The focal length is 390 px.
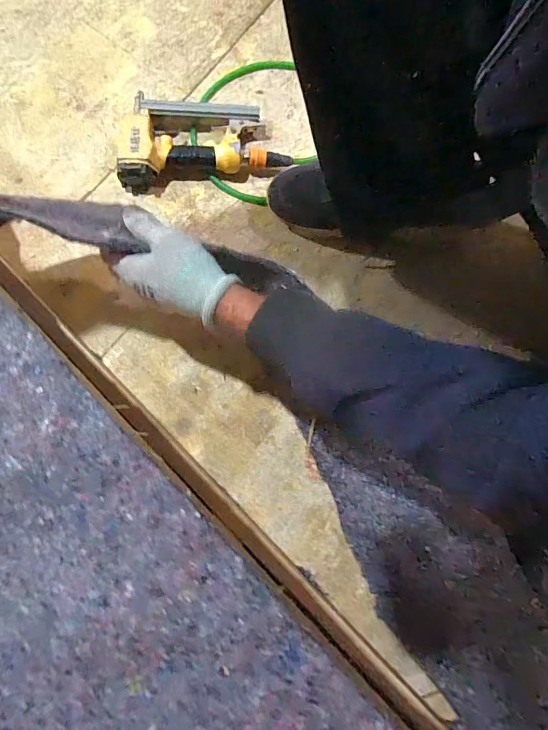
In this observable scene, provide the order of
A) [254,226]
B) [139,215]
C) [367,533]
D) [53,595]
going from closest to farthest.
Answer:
[53,595] < [139,215] < [367,533] < [254,226]

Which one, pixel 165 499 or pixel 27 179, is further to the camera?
pixel 27 179

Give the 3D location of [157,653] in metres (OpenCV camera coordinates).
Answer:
(-0.082, 0.186, 0.273)

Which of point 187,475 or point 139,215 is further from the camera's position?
point 187,475

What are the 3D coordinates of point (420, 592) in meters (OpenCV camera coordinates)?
(0.142, 0.231, 0.479)

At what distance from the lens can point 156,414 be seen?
48.3 cm

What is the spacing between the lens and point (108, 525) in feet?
0.898

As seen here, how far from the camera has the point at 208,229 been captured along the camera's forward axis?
525 mm

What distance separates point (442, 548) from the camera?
463 mm

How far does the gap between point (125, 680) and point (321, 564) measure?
0.280 metres

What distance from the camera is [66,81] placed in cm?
50.1

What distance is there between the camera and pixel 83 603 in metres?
0.265

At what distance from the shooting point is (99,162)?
1.641 ft

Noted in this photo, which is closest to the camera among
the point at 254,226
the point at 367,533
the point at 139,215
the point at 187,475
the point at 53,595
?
the point at 53,595

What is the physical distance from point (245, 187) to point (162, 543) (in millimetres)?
462

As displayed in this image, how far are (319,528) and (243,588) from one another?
24.5cm

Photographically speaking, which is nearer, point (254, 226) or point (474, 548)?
point (474, 548)

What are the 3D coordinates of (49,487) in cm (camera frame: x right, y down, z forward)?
(-16.3, 8.5, 26.7)

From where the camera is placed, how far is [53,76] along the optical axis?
1.634 ft

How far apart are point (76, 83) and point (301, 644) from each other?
72.1 centimetres

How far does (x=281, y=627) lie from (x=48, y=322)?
15.15 inches

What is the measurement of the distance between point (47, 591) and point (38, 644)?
3.0 cm

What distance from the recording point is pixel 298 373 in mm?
522
